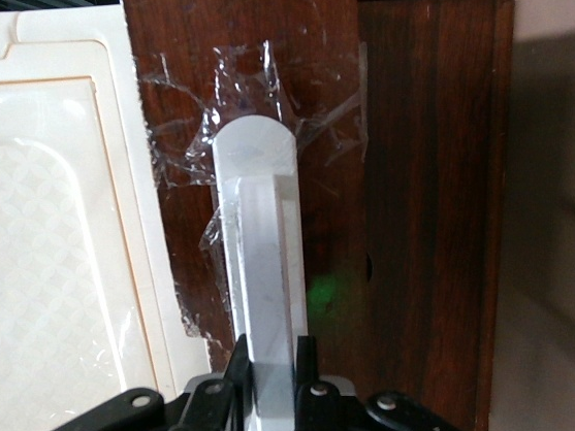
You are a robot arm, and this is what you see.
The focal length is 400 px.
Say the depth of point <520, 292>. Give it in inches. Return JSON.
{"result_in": 10.0}

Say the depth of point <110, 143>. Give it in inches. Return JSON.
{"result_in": 9.4}

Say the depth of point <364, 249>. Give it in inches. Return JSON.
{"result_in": 6.3}

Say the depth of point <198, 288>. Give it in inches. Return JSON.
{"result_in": 6.5}

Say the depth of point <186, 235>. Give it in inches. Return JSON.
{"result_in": 6.2}

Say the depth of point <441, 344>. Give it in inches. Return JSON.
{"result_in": 11.4}

